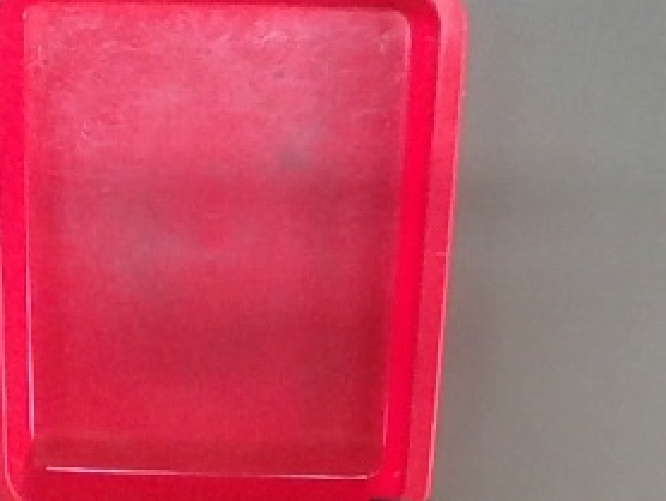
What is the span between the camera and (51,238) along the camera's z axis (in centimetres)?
53.1

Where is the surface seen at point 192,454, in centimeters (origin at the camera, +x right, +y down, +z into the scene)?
(-8.8, 12.6, 57.3)

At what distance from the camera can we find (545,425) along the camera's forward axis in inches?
23.37

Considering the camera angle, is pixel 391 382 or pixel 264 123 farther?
pixel 391 382

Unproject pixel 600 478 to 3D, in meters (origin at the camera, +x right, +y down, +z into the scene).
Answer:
(0.164, 0.142, 0.606)

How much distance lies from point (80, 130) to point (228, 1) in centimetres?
11.2

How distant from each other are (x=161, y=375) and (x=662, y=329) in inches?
11.93

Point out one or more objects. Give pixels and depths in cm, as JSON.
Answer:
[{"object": "red tray", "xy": [223, 252], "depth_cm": 54.5}]

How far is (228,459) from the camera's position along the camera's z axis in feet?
1.89

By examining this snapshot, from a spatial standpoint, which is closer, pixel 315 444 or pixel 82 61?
pixel 82 61

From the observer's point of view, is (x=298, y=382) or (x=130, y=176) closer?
(x=130, y=176)

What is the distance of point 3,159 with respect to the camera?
0.50m

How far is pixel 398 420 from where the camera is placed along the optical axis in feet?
1.87

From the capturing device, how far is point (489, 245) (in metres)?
0.56

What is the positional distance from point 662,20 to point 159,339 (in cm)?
34.1

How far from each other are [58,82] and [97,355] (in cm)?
16.5

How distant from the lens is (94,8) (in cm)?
50.3

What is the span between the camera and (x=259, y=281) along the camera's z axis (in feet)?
1.81
